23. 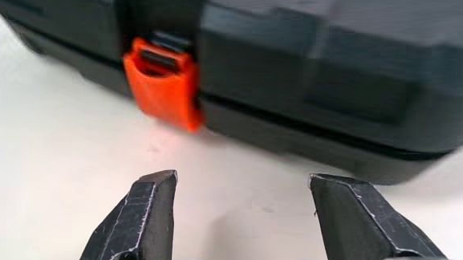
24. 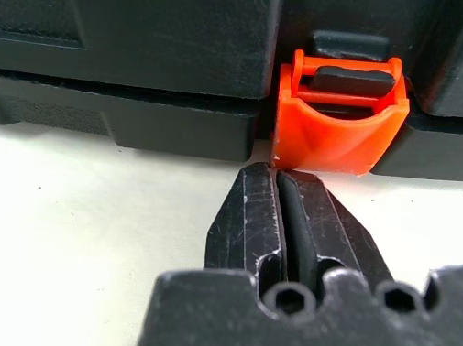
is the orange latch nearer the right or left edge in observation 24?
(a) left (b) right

b

